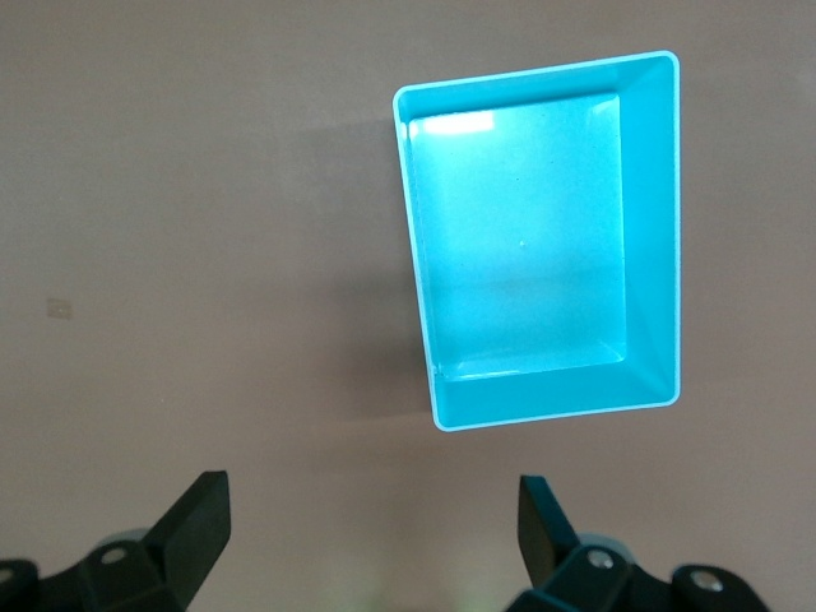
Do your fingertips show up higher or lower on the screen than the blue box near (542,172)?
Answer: lower
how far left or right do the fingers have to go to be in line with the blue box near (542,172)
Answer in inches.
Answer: right 6.0
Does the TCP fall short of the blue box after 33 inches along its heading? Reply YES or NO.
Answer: NO
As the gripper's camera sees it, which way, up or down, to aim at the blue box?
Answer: up
